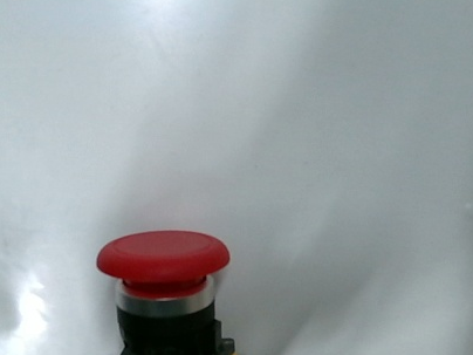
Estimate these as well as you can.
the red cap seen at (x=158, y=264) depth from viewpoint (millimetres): 131
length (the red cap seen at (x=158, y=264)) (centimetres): 4
